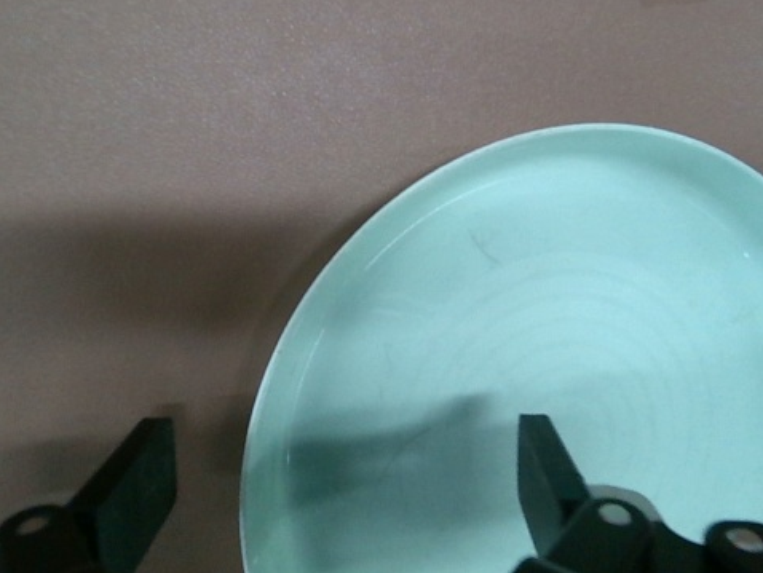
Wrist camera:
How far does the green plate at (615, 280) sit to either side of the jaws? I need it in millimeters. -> right by 76 mm
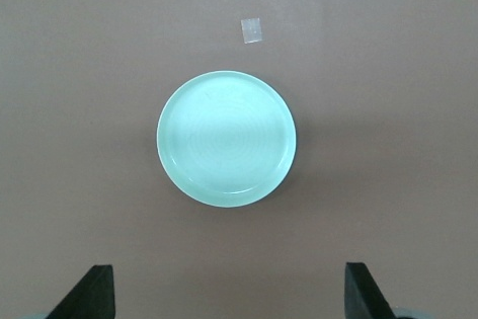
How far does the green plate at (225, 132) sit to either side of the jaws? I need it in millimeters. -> left by 30 mm
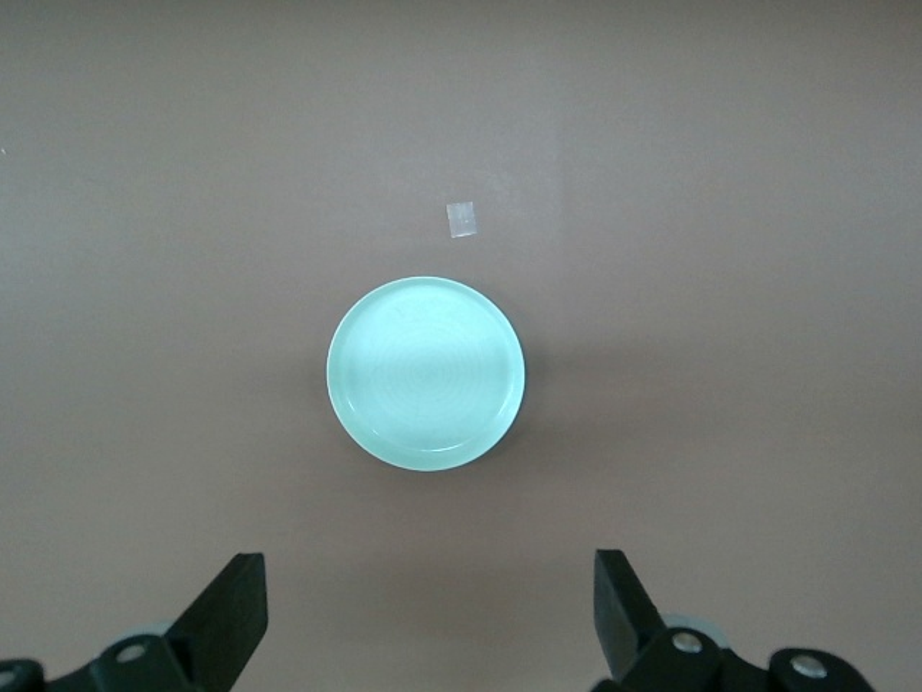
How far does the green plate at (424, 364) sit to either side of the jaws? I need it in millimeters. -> left by 30 mm
